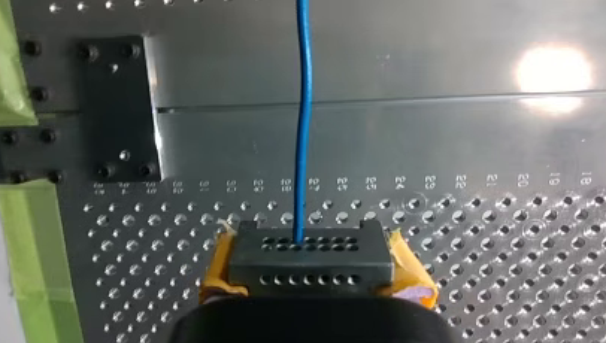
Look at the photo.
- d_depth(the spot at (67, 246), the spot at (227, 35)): 4.8 cm.
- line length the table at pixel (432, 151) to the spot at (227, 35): 15.7 cm.
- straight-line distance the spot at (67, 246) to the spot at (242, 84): 18.8 cm.
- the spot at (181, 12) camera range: 29.9 cm.
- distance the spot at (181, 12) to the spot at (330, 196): 15.8 cm.
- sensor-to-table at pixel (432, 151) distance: 30.4 cm.
